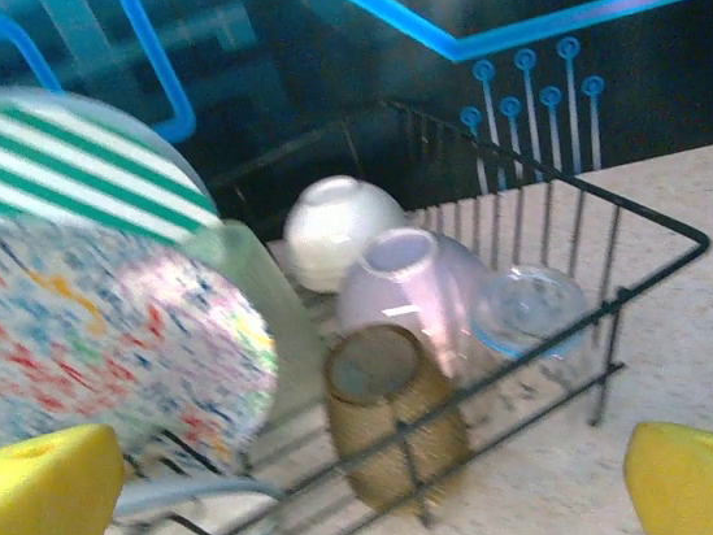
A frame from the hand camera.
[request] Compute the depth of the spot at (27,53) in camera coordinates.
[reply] Around 476 millimeters.
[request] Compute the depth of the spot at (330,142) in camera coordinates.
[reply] Around 504 millimeters.
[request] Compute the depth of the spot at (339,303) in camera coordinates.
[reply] Around 346 millimeters.
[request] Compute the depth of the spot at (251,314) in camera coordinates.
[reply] Around 250 millimeters.
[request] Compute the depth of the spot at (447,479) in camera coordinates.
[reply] Around 250 millimeters.
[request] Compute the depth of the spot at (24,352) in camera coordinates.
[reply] Around 208 millimeters.
